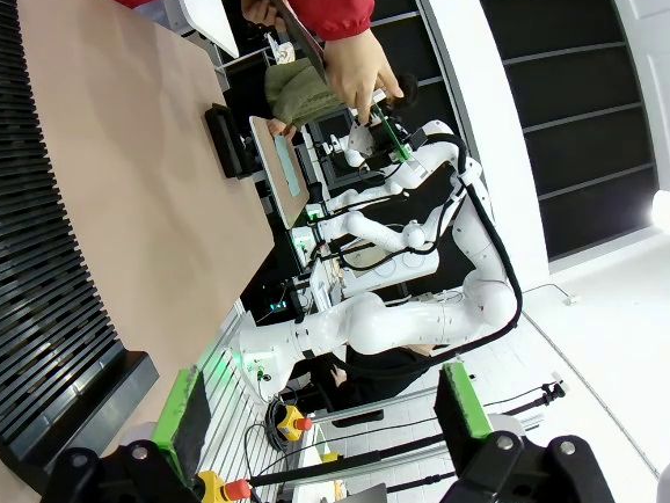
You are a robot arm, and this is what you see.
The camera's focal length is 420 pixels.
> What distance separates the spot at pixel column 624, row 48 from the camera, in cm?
418
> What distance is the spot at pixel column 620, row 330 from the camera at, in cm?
338
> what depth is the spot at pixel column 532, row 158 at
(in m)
4.68
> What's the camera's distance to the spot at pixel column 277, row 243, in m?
2.08
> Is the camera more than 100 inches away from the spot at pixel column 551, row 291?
yes
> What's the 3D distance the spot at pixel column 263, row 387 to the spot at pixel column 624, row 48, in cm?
596
